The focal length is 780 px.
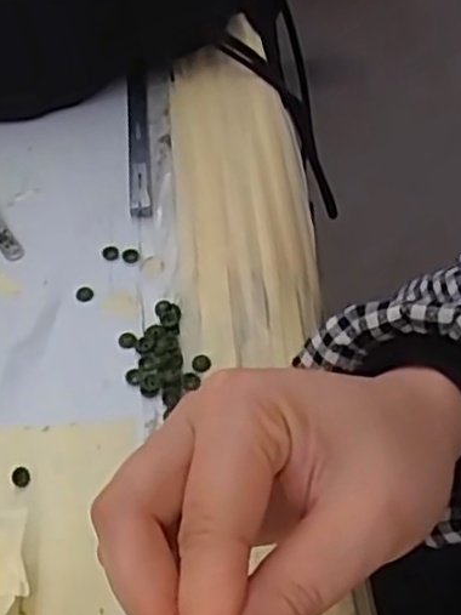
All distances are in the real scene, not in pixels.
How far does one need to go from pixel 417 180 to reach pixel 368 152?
13.9 cm

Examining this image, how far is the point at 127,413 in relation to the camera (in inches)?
13.04

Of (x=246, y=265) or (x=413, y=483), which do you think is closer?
(x=413, y=483)

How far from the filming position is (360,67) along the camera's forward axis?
1762mm

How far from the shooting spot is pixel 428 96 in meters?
1.792

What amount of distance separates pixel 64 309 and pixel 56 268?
2.6 centimetres

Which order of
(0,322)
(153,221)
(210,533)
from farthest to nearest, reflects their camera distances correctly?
1. (153,221)
2. (0,322)
3. (210,533)

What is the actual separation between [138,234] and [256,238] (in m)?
0.060

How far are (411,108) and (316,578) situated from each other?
1.706 meters

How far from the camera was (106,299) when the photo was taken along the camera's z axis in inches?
14.68

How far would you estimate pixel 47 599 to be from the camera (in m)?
0.275

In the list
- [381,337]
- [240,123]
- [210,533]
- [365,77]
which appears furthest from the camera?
[365,77]

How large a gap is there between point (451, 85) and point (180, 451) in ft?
5.702

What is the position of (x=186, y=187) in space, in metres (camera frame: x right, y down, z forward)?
(-0.024, -0.062, 0.414)

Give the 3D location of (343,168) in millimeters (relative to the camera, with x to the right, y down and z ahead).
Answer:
(238, -297, 1762)

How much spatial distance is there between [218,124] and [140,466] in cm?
28.2

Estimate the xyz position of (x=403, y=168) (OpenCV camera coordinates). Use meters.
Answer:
(0.372, -0.301, 1.808)

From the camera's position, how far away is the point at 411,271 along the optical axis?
1.831 metres

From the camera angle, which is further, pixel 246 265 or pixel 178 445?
pixel 246 265

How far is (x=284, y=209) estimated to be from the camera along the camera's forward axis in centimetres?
40.7

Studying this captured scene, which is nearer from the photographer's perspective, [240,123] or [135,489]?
[135,489]

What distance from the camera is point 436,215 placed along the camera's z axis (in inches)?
72.87

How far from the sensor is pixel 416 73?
178.6cm
